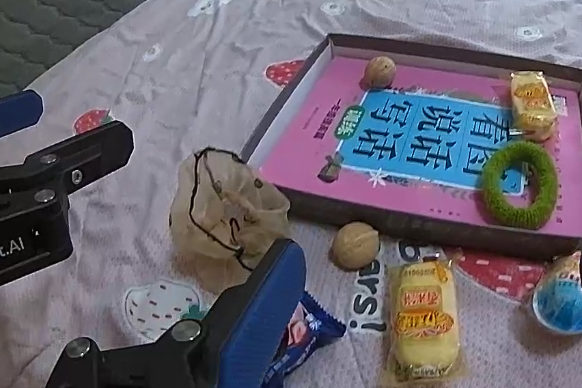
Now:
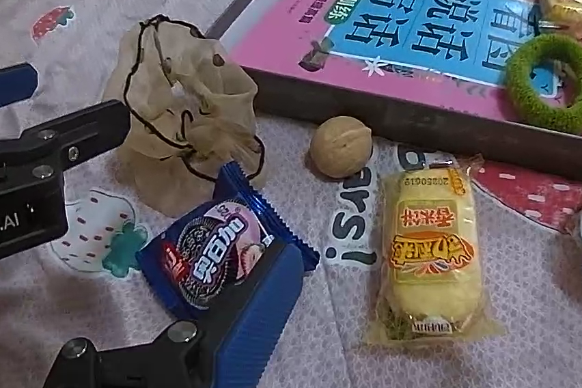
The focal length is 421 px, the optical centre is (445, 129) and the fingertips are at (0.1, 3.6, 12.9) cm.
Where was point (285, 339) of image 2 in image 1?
[324, 385]
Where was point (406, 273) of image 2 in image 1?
[407, 337]
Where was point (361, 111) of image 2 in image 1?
[369, 217]
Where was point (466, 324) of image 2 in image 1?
[449, 369]
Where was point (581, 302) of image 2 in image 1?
[537, 353]
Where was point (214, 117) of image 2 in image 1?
[258, 225]
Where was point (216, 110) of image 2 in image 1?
[259, 221]
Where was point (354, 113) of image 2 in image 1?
[364, 220]
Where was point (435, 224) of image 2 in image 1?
[427, 303]
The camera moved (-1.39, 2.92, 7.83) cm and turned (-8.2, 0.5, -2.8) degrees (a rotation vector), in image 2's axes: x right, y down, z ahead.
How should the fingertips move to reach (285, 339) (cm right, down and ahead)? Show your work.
Same point in image 1: (324, 385)
Lens distortion: too large to triangulate
Depth by eye ≈ 15.8 cm
Right of the camera ≈ -7.0 cm
Down from the camera ≈ 9.1 cm
Offset = (right, down, depth) − fingertips = (-7.0, 9.1, 15.8) − (0.1, 3.6, 12.9) = (-7.1, 5.5, 2.9) cm
Would the fingertips close on that exact spot? no
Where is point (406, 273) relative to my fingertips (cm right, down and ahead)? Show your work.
Same point in image 1: (407, 337)
Lens distortion: too large to triangulate
Depth by eye ≈ 16.2 cm
Right of the camera ≈ -1.6 cm
Down from the camera ≈ 5.8 cm
Offset = (right, down, depth) − fingertips = (-1.6, 5.8, 16.2) − (0.1, 3.6, 12.9) = (-1.7, 2.2, 3.3) cm
Would the fingertips close on that exact spot? no
